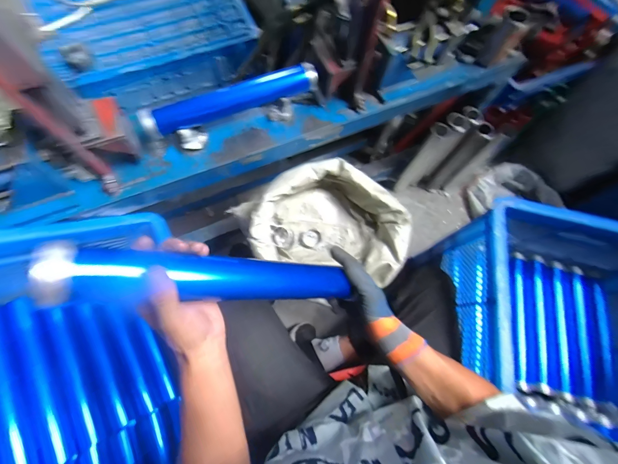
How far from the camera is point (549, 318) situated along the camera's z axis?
0.739m

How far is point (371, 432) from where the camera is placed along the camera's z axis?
347 millimetres

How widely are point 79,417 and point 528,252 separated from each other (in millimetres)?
1175

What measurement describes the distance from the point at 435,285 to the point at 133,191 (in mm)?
695

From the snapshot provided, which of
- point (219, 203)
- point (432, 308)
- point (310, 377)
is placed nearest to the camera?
point (310, 377)

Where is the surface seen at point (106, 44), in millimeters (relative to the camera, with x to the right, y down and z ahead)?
(-595, -549, 796)

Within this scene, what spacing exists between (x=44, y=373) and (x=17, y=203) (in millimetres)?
370

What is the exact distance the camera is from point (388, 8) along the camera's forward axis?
552 mm

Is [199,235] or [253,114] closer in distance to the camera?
[253,114]

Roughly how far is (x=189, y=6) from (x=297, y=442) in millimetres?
1214

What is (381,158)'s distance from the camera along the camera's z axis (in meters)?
1.099

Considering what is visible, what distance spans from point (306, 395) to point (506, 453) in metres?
0.314

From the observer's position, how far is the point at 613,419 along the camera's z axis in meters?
0.643

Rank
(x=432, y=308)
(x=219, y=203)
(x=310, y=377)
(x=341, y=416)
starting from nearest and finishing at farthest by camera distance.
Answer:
(x=341, y=416), (x=310, y=377), (x=432, y=308), (x=219, y=203)

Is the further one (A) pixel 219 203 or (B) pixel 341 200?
(A) pixel 219 203

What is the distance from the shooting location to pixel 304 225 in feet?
2.532

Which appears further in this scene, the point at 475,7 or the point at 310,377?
the point at 475,7

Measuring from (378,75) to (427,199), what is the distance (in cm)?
61.3

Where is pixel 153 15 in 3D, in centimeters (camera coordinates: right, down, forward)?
(-49.6, -68.8, 86.3)

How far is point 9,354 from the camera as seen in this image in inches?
22.39

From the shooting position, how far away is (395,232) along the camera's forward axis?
26.73 inches

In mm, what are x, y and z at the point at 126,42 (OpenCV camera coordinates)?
(-555, -575, 822)

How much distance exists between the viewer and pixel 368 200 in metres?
0.708
